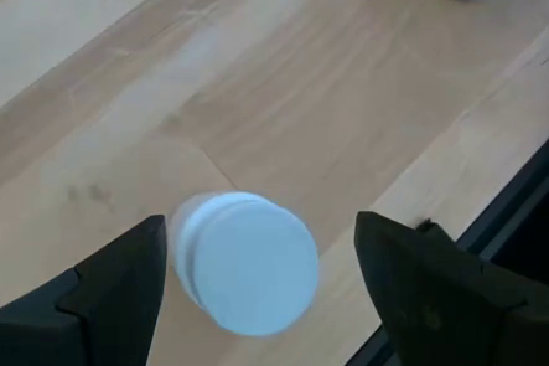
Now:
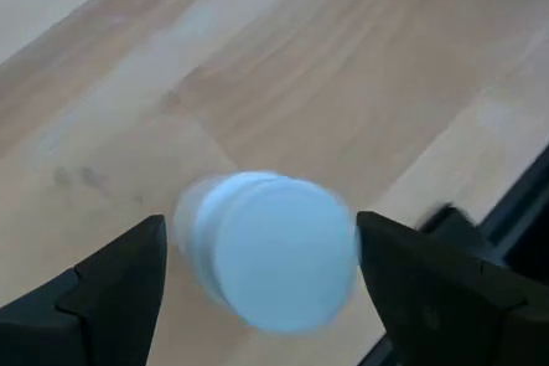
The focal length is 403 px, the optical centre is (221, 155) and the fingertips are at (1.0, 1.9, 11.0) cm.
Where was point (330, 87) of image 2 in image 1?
[319, 109]
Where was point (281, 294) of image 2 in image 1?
[257, 297]
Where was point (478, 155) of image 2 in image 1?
[457, 174]
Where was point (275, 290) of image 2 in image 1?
[252, 293]
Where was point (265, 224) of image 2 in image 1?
[244, 237]
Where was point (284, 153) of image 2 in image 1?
[275, 170]
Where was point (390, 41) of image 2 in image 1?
[377, 66]
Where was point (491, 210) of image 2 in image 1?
[469, 225]
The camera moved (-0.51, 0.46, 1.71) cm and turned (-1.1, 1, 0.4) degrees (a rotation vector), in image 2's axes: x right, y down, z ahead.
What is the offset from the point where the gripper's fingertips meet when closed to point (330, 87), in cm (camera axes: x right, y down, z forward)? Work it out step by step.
Same point in image 1: (319, 109)
Lens distortion: small
With the camera's turn undone = (319, 109) rotated by (1.1, -1, -0.4) degrees = (311, 101)
Parallax in x = 311 − 330 = -19 px
Pixels from centre = 311 − 221 = 90 px
Depth = (focal length × move right − pixels from centre × move ahead) / parallax = (403 × (-0.51) − 90 × 1.71) / (-19) = (-205.53 − 153.9) / (-19) = -359.43 / (-19) = 18.9 cm
Right of the camera = (x − centre x) × depth / focal length = (330 − 221) × 18.9 / 403 = 5.1 cm
Down from the camera = (y − centre y) × depth / focal length = (87 − 155) × 18.9 / 403 = -3.2 cm
Offset = (right, down, depth) − fingertips = (5.1, -3.2, 18.9) − (1.0, 1.9, 11.0) = (4.1, -5.1, 7.9) cm
Would closing now pinch that exact spot? no
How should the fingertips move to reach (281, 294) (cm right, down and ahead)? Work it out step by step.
Same point in image 1: (257, 297)
Lens distortion: small
With the camera's turn undone = (257, 297) rotated by (1.1, -1, -0.4) degrees = (251, 288)
Parallax in x = 251 − 281 = -30 px
Pixels from centre = 251 − 221 = 30 px
Depth = (focal length × move right − pixels from centre × move ahead) / parallax = (403 × (-0.51) − 30 × 1.71) / (-30) = (-205.53 − 51.3) / (-30) = -256.83 / (-30) = 8.6 cm
Right of the camera = (x − centre x) × depth / focal length = (281 − 221) × 8.6 / 403 = 1.3 cm
Down from the camera = (y − centre y) × depth / focal length = (294 − 155) × 8.6 / 403 = 3.0 cm
Offset = (right, down, depth) − fingertips = (1.3, 3.0, 8.6) − (1.0, 1.9, 11.0) = (0.3, 1.1, -2.4) cm
Would closing now pinch that exact spot? maybe
